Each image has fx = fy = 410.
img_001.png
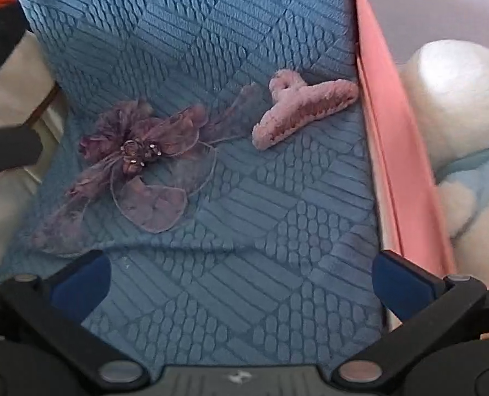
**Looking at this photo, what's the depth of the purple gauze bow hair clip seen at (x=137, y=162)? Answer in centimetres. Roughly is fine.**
37 centimeters

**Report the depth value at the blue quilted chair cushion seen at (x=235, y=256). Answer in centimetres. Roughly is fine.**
31 centimeters

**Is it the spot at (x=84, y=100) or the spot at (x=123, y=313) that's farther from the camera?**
The spot at (x=84, y=100)

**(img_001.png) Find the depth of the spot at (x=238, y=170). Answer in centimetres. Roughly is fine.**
36 centimeters

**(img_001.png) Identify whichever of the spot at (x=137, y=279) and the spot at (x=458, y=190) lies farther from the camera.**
The spot at (x=137, y=279)

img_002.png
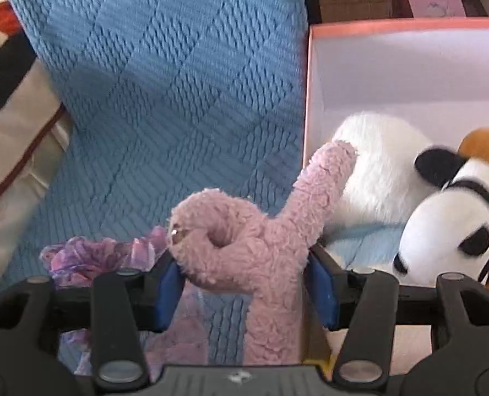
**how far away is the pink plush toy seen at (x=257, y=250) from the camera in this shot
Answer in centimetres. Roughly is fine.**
12 centimeters

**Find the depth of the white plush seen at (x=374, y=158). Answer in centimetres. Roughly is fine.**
27 centimeters

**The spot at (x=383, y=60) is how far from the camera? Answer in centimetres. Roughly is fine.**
39 centimeters

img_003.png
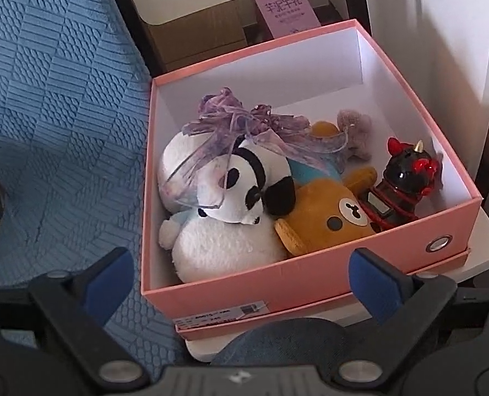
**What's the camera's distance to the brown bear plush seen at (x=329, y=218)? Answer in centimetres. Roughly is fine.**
36 centimeters

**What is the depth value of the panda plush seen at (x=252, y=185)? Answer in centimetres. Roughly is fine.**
34 centimeters

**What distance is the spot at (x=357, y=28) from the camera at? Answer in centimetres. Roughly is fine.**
50 centimeters

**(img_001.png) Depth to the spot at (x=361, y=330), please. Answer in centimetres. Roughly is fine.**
26 centimeters

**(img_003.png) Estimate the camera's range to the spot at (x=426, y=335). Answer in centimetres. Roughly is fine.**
7 centimeters

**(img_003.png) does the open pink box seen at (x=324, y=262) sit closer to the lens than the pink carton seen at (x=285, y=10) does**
Yes

